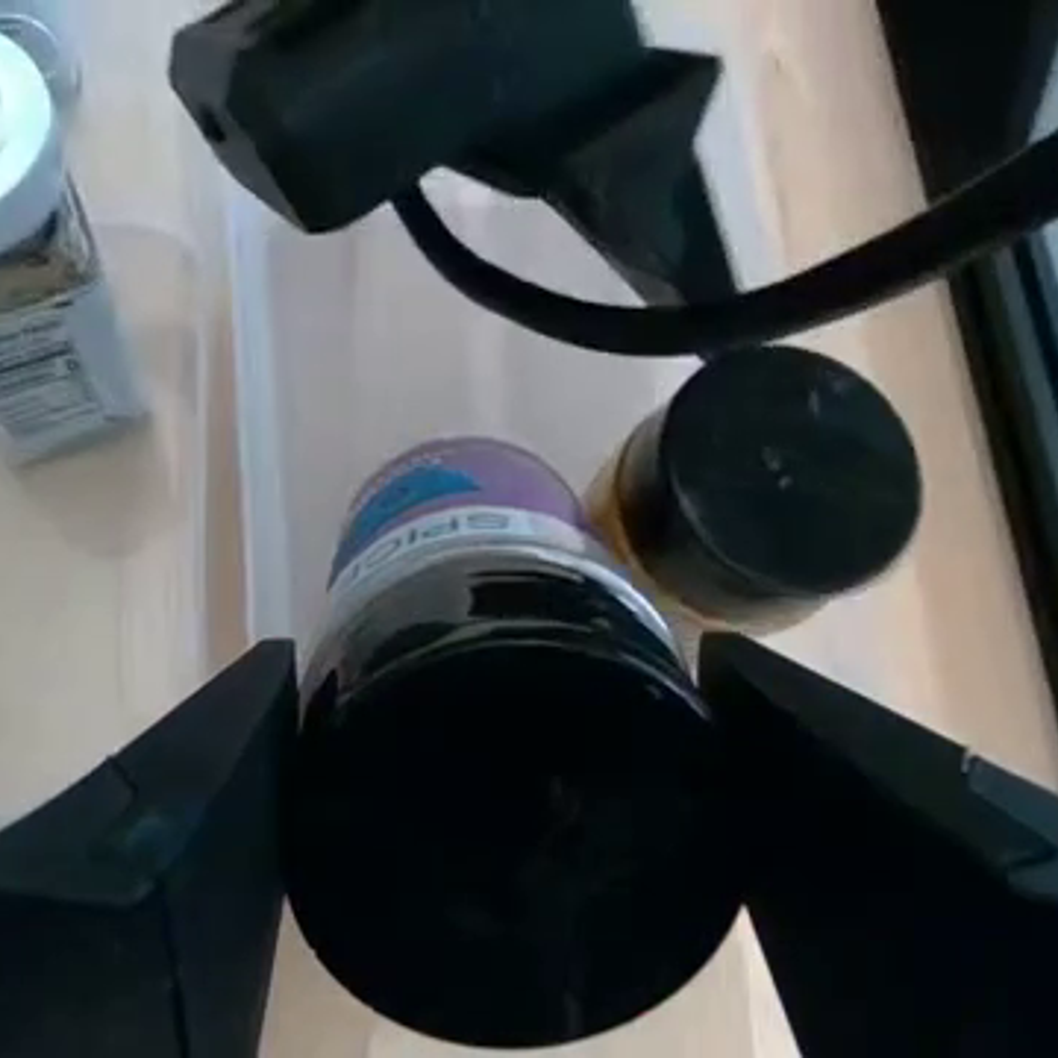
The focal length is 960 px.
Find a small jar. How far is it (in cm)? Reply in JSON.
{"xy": [753, 498], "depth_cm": 15.7}
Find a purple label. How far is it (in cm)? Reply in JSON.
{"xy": [465, 471], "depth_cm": 12.7}
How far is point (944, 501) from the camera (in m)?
0.285
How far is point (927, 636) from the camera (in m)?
0.271
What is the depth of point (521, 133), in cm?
12.6
